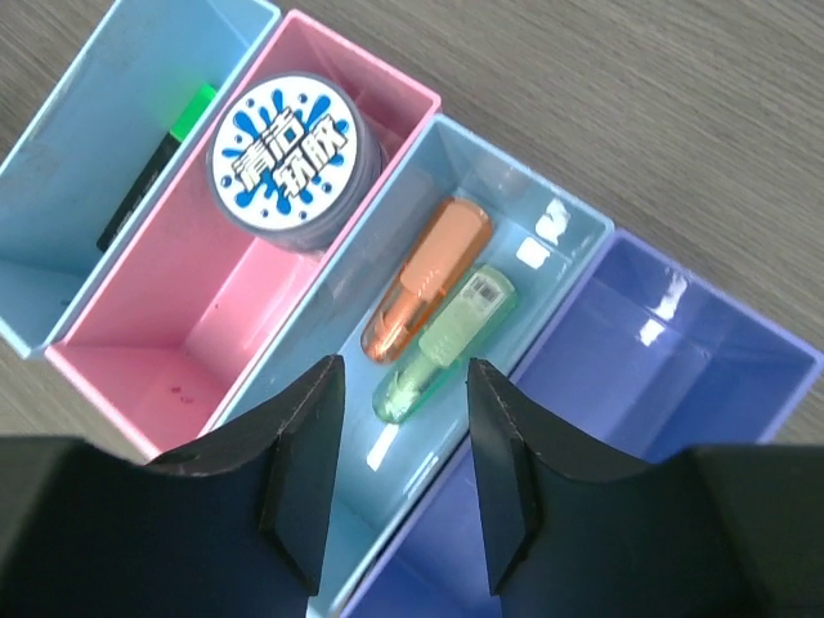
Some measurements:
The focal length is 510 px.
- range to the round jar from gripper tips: 91 millimeters
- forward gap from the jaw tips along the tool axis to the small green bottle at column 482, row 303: 62 millimeters
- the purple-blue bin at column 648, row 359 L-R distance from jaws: right 106 millimeters
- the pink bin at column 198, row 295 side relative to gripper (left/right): left
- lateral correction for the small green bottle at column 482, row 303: right
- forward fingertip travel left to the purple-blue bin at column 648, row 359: 43 millimeters
